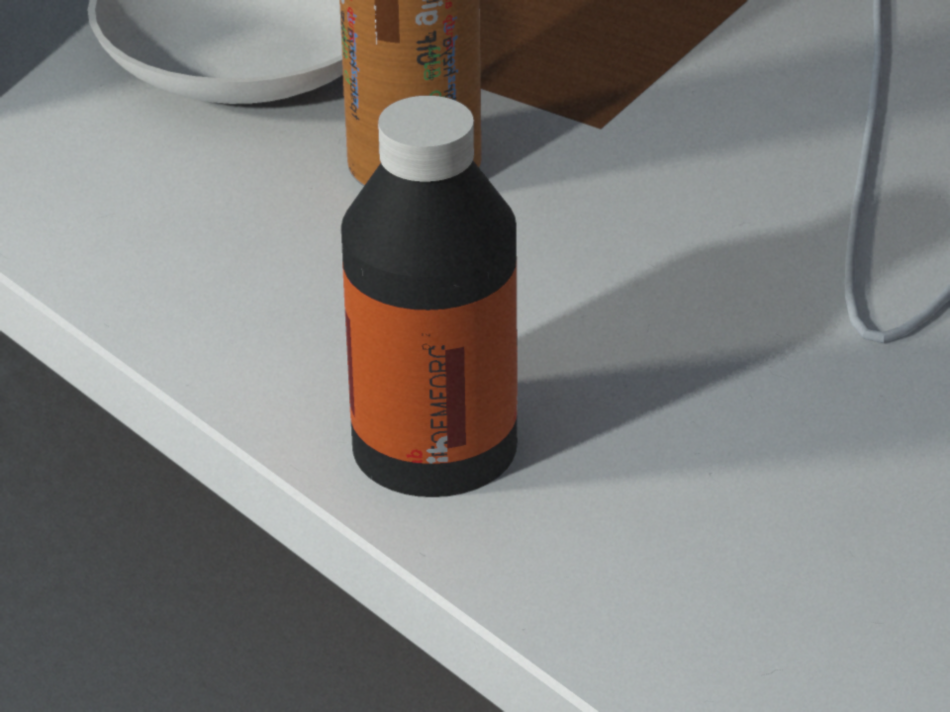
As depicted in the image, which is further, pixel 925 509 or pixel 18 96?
pixel 18 96

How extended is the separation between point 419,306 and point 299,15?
32.8 centimetres

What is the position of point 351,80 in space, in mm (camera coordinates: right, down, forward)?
(-47, -105, 1021)

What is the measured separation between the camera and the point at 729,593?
863mm

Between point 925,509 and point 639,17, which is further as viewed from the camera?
point 639,17

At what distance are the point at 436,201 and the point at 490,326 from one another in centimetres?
4.9

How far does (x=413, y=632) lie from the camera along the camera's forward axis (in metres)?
0.884

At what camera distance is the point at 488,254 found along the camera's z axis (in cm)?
85.3

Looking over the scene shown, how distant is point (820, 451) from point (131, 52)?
36.3cm

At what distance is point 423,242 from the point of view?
2.774 ft

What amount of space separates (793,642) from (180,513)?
4.053ft

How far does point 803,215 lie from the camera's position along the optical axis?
103.4 cm

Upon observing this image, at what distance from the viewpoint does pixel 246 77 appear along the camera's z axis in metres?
1.111

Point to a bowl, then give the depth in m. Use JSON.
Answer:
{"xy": [224, 45], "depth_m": 1.131}

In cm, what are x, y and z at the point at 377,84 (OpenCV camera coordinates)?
(-3.7, -10.3, 101.1)

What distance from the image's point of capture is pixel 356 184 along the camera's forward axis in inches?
41.51

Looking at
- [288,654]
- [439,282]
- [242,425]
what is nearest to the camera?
[439,282]

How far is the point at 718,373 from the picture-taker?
955mm
